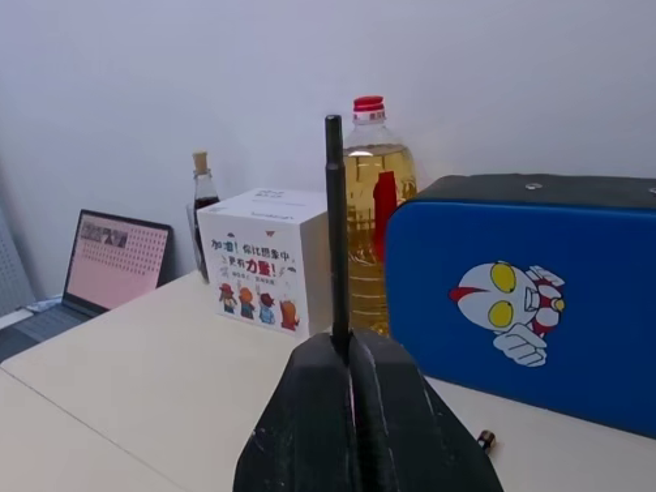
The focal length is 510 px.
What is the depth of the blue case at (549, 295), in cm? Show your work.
Physical size ≈ 19.9 cm
Opposite edges: (547, 407), (553, 176)
Size in pixels = √((553 − 547)² + (407 − 176)²) = 231 px
Depth = focal length × physical size / size in pixels = 510 × 19.9 / 231 = 43.9 cm
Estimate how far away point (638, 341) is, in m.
0.375
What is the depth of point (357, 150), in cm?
52.5
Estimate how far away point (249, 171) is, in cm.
75.5
